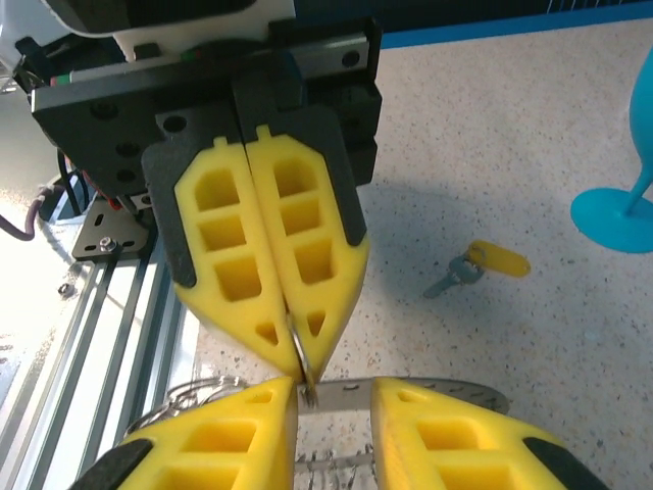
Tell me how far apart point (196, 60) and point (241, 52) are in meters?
0.02

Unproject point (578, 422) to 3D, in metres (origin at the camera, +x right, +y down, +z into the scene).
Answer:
(0.153, 0.106, 0.242)

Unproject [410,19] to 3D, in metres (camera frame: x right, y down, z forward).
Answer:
(0.127, -0.352, 0.609)

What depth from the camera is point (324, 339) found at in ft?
0.33

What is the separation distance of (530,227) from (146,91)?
32.3 centimetres

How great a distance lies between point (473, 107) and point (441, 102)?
38 millimetres

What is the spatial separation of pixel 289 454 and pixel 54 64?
33.4 cm

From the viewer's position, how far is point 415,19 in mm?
609

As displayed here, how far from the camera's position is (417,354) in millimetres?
278

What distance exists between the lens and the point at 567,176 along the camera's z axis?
0.38 meters

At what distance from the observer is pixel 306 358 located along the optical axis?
3.88 inches

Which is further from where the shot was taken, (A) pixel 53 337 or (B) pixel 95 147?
(A) pixel 53 337

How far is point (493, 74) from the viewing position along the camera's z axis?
50.1 centimetres

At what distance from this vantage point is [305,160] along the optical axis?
10.7cm

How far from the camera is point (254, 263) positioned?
0.329 feet

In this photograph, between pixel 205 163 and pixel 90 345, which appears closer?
pixel 205 163

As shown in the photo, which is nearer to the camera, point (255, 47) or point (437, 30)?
point (255, 47)

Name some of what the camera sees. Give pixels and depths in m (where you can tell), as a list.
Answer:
- plate (345, 395)
- keys (480, 263): 0.319 m
